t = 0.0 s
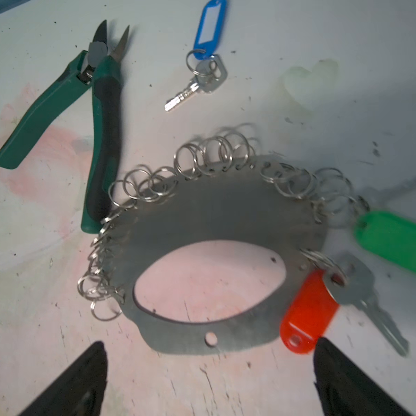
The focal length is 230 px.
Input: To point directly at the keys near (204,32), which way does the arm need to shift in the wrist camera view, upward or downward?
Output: up
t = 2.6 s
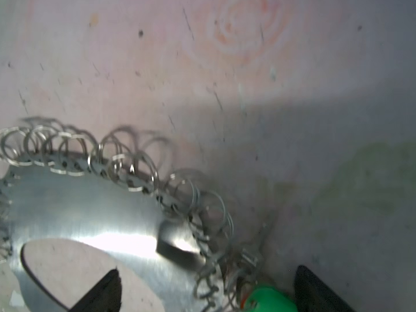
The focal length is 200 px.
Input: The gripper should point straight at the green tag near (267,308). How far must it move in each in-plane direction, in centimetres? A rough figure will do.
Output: 3 centimeters right; 1 centimeter down
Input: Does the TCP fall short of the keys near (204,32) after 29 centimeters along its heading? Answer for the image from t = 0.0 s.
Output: no
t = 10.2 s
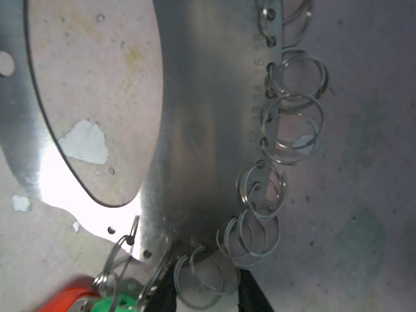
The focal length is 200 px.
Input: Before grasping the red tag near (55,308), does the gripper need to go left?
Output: yes
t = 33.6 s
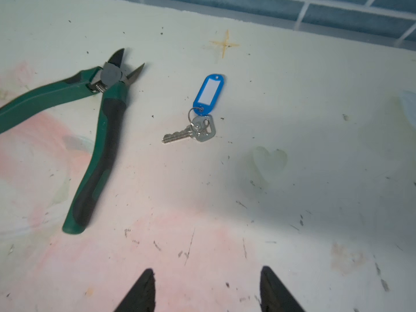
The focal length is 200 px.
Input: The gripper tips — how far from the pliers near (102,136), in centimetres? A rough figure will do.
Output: approx. 15 centimeters
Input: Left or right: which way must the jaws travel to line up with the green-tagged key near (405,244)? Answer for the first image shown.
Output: right
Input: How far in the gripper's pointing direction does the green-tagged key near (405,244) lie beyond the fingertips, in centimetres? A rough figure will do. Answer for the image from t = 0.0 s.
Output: approx. 4 centimeters
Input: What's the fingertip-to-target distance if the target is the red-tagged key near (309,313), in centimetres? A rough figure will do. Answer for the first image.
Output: approx. 7 centimeters
